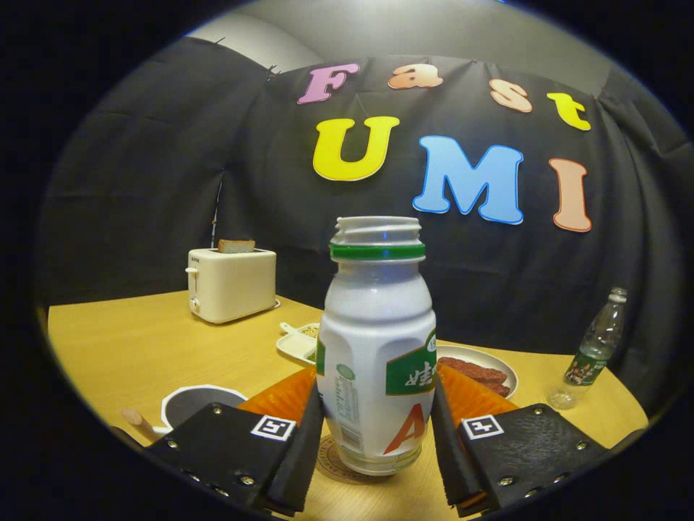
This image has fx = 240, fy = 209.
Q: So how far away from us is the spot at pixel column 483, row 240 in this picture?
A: about 22.5 in
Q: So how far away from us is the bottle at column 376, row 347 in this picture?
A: about 3.1 in
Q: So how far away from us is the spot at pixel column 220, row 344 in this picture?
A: about 13.8 in
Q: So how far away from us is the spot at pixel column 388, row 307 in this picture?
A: about 3.3 in
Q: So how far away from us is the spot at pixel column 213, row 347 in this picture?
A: about 13.0 in
